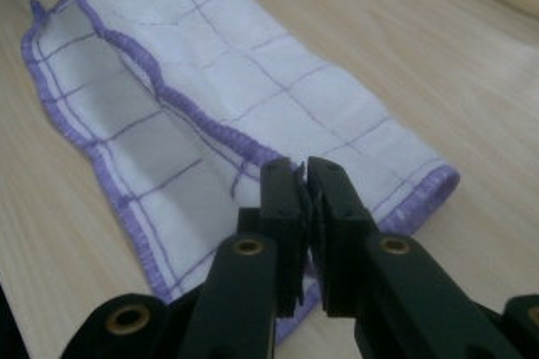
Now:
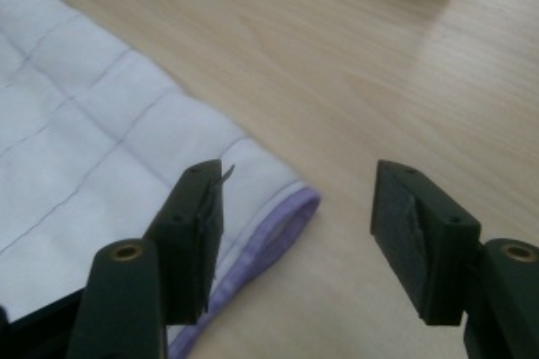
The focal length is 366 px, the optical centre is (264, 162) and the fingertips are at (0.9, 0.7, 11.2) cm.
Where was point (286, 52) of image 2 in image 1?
[414, 53]
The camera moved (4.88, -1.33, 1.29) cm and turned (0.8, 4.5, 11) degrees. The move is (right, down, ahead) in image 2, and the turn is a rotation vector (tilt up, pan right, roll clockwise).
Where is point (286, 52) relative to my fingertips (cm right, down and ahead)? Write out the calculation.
Match in image 1: (414, 53)
Lens distortion: small
Corrected for the turn = (414, 53) rotated by (-0.8, -4.5, -11) degrees = (359, 38)
Disparity in x = 359 − 286 = 73 px
Pixels from centre = 359 − 264 = 95 px
Depth = (focal length × move right − pixels from centre × move ahead) ÷ disparity = (366 × 4.88 − 95 × 1.29) ÷ 73 = (1786.08 − 122.55) ÷ 73 = 1663.53 ÷ 73 = 22.8 cm
Right of the camera = (x − centre x) × depth ÷ focal length = (286 − 264) × 22.8 ÷ 366 = 1.4 cm
Down from the camera = (y − centre y) × depth ÷ focal length = (52 − 162) × 22.8 ÷ 366 = -6.9 cm
Offset = (right, down, depth) − fingertips = (1.4, -6.9, 22.8) − (0.9, 0.7, 11.2) = (0.5, -7.6, 11.6) cm
Between the fingers? no
